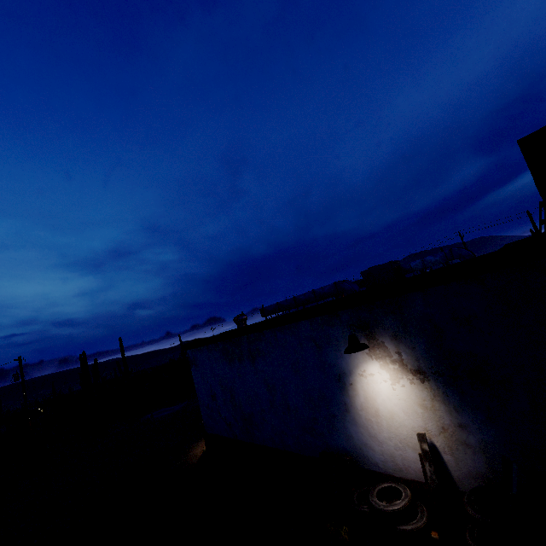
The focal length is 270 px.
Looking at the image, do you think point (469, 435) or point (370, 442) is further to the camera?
point (370, 442)

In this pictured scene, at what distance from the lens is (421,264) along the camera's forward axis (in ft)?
35.2

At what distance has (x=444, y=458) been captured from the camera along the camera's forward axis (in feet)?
14.6

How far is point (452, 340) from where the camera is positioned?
13.7 ft

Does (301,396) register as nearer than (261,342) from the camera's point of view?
Yes

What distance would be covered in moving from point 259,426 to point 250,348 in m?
2.32

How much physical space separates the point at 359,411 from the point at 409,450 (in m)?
1.00

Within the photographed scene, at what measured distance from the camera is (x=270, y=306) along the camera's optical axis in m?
11.6

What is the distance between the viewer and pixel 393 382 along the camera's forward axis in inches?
194

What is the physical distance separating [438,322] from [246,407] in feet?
20.6

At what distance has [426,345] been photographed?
14.6ft

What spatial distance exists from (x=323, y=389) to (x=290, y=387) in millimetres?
1071

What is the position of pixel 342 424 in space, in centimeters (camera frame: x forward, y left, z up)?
(582, -148, -323)

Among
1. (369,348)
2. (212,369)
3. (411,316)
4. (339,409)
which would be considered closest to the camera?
(411,316)

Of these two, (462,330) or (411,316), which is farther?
(411,316)

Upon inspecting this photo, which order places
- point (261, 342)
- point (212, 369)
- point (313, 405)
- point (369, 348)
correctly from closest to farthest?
1. point (369, 348)
2. point (313, 405)
3. point (261, 342)
4. point (212, 369)

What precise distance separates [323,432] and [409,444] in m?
1.98

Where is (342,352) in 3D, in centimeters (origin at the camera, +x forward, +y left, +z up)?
(564, -144, -165)

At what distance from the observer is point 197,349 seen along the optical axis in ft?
33.7

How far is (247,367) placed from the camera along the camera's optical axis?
8070mm

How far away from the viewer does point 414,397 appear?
4688 mm

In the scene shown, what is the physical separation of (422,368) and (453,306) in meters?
1.18

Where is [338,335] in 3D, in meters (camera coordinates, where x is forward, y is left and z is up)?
(5.68, -1.36, -1.30)
